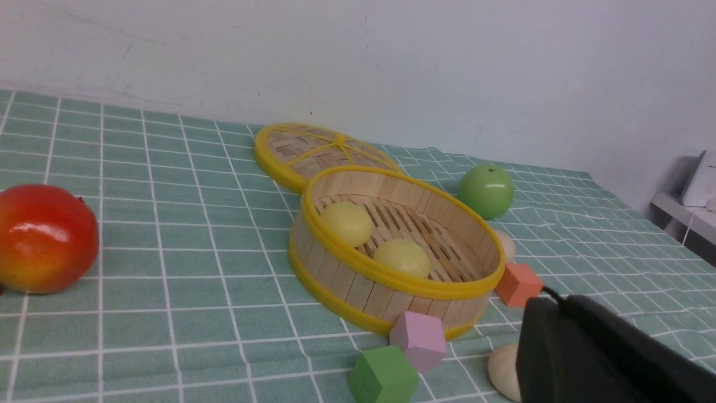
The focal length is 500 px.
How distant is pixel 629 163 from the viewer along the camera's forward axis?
1208 mm

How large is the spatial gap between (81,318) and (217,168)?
0.289 metres

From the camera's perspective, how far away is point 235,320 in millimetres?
411

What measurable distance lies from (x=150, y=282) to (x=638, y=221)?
930mm

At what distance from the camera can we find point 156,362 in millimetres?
351

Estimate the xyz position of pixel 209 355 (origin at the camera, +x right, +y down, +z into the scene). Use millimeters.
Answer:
(-110, 108, 371)

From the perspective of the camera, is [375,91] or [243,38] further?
[375,91]

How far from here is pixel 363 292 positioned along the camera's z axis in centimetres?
44.4

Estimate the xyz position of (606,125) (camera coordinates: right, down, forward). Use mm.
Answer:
(531, -178, 1099)

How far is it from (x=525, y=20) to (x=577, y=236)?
373 millimetres

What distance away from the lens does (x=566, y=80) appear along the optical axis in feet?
3.205

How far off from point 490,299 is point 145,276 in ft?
1.172

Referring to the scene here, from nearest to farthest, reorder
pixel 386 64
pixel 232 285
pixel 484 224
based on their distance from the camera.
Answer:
pixel 232 285
pixel 484 224
pixel 386 64

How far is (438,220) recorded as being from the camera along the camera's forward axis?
62.4cm

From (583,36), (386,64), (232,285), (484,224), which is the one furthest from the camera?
(583,36)

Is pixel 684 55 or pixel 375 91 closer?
pixel 375 91

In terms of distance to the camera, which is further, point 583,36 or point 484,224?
point 583,36

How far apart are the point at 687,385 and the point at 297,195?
0.565m

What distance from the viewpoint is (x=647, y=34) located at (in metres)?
0.987

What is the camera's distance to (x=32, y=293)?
1.197 feet

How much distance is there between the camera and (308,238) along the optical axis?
47.2 cm

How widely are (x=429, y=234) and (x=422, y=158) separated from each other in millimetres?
326

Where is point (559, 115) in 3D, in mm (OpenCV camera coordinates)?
(403, -187, 1027)
